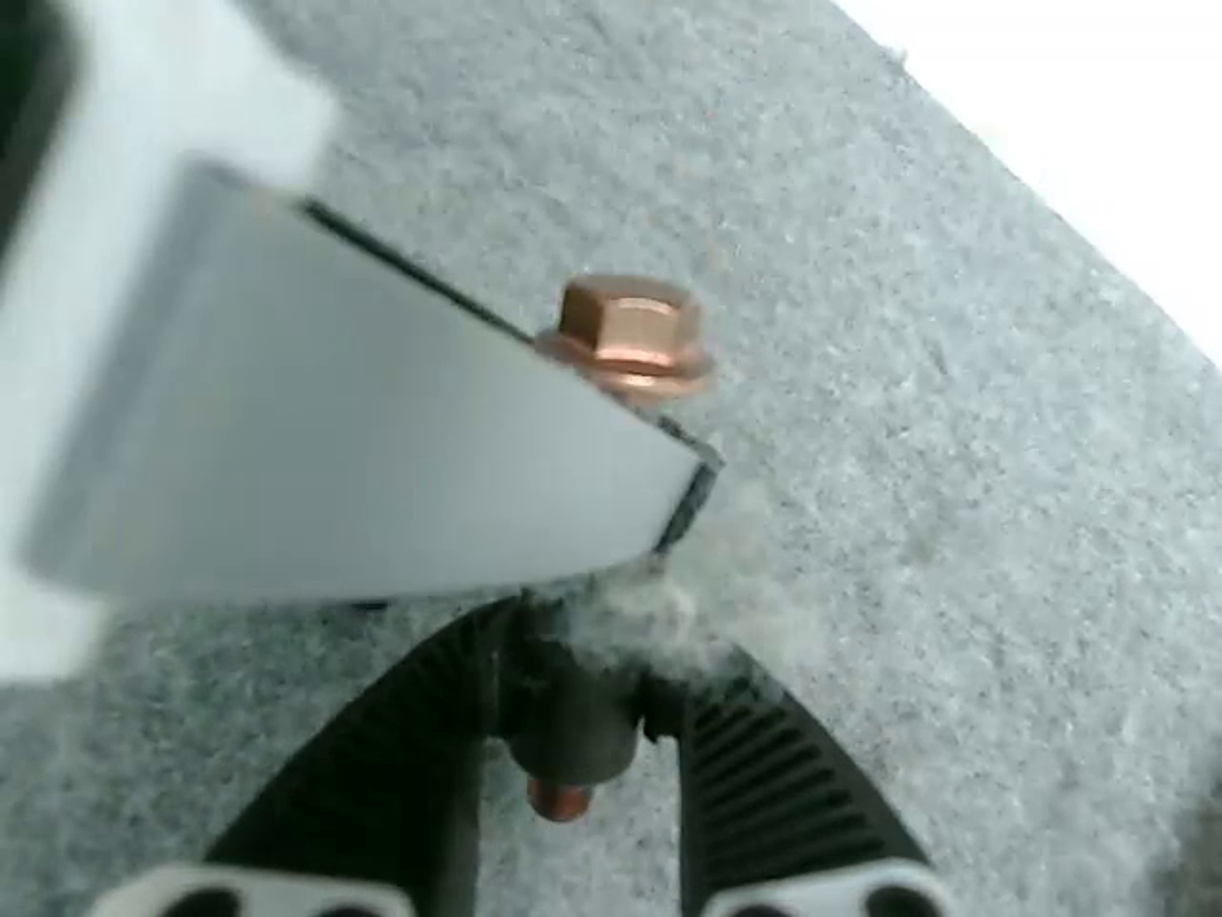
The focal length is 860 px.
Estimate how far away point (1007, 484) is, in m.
0.29
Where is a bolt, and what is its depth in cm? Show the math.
Position in the image: (625, 333)
Opposite edges: (563, 296), (708, 374)
Span in the image = sqrt((708 - 563)^2 + (374 - 296)^2) = 165 px
True span: about 1.7 cm
Depth = focal length * true span / span in the image = 860 * 1.7 / 165 = 8.9 cm
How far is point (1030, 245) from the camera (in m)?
0.40
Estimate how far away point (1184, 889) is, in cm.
22.9
